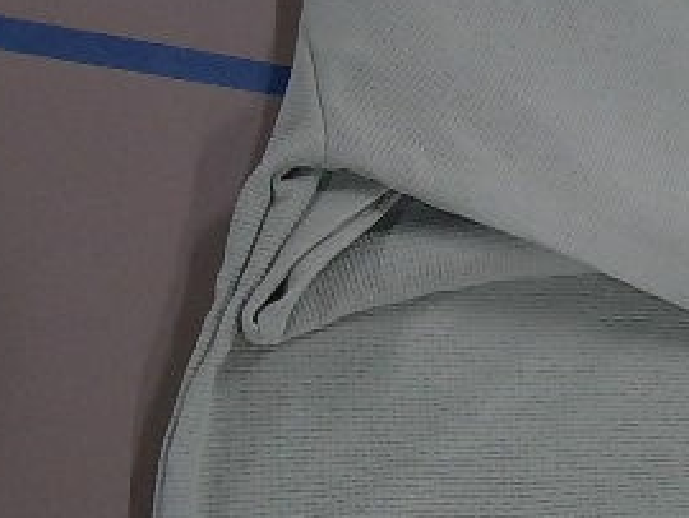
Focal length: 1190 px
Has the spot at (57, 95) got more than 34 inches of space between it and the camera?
no
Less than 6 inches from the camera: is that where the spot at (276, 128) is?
no
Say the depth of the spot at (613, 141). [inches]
15.3 inches
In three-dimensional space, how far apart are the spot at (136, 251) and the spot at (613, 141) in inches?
6.2 inches
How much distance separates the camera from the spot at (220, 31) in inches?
14.7 inches
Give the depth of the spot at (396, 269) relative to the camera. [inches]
14.2 inches
